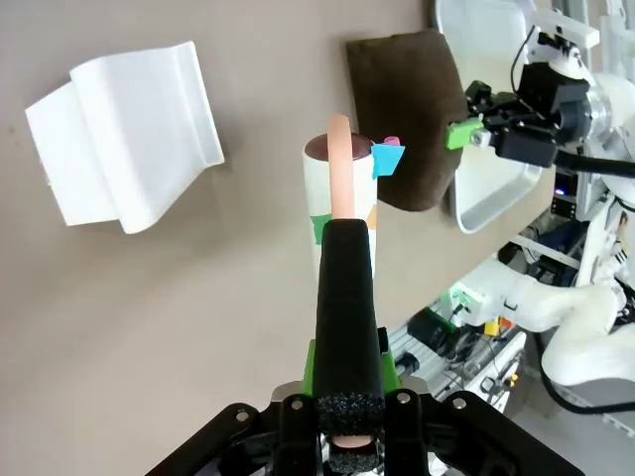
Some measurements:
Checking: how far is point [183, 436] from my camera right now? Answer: Depth: 0.388 m.
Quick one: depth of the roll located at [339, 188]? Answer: Somewhere near 0.175 m.
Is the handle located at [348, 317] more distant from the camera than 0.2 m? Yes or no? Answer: no
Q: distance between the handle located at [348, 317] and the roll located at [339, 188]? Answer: 0.079 m or so.
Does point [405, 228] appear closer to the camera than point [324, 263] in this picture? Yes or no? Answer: no
